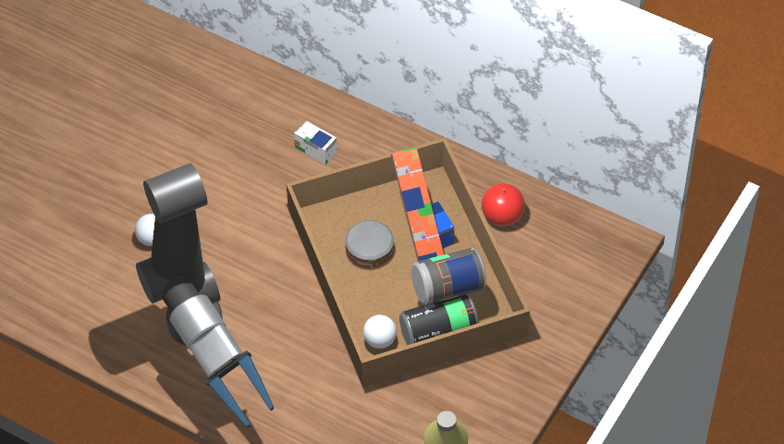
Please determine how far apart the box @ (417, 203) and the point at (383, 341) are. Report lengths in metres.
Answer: Around 0.25 meters, point to point.
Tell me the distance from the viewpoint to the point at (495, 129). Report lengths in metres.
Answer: It's about 3.83 meters away.
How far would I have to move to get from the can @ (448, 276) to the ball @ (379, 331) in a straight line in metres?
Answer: Close to 0.15 meters.
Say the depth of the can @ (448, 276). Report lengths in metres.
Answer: It's 3.53 meters away.
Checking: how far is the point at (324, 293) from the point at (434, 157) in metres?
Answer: Roughly 0.34 meters in a straight line.
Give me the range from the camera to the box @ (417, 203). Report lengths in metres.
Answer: Looks like 3.63 meters.
